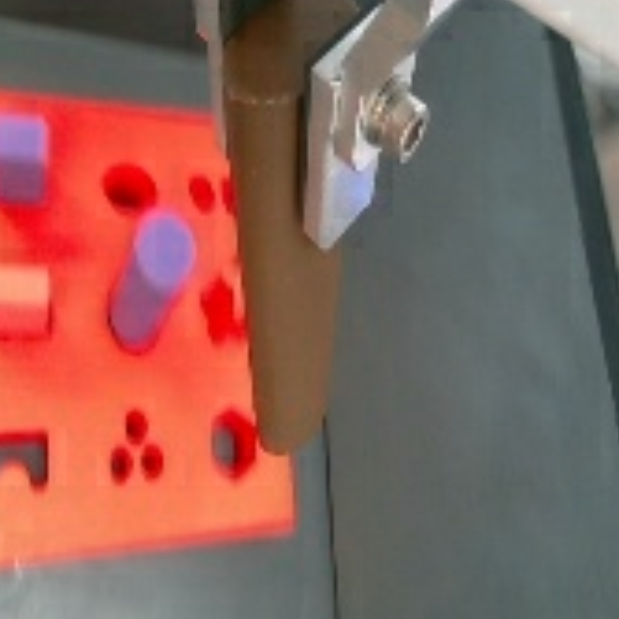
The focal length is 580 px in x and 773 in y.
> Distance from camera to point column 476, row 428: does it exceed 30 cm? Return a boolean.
true
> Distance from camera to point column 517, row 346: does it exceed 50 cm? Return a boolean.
false
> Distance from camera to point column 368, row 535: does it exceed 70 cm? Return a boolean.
false
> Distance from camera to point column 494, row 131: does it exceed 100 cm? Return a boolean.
false
